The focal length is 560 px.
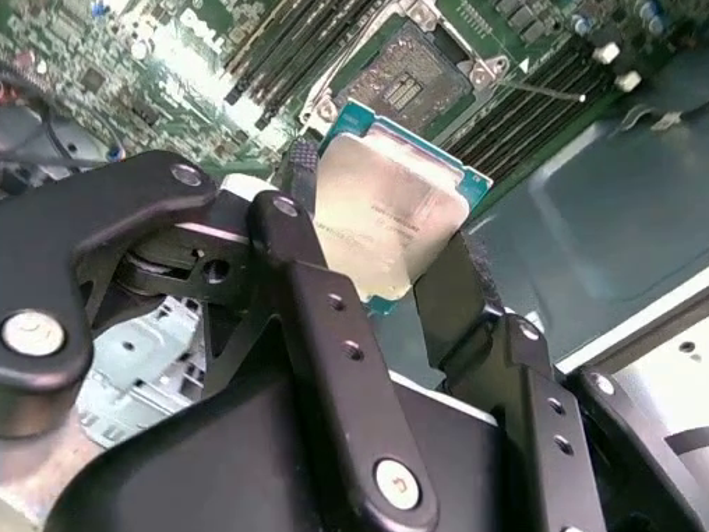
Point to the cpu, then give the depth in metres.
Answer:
(387, 215), 0.147 metres

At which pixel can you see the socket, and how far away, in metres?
[419, 66], 0.297 metres

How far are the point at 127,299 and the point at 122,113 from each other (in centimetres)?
25.3

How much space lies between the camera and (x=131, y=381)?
1.033ft

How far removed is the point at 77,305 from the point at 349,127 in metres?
0.085

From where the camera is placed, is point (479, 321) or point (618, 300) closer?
point (479, 321)

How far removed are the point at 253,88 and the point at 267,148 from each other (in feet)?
0.120

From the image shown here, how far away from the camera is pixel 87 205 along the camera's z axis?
3.29 inches

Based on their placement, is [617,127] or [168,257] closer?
[168,257]

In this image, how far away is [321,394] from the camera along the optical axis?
0.230 feet

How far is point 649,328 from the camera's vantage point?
0.674 ft

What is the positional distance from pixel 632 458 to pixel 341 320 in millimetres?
59

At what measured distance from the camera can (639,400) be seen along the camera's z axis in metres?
0.373

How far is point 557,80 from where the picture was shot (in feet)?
0.989

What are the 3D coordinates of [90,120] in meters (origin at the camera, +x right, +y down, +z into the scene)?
(-0.154, -0.085, 0.315)

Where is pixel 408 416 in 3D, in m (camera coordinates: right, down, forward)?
(0.008, 0.023, 0.084)

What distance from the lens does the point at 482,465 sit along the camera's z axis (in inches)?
3.26

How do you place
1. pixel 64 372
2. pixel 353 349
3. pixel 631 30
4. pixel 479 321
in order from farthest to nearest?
pixel 631 30 → pixel 479 321 → pixel 353 349 → pixel 64 372

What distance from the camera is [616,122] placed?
0.305m
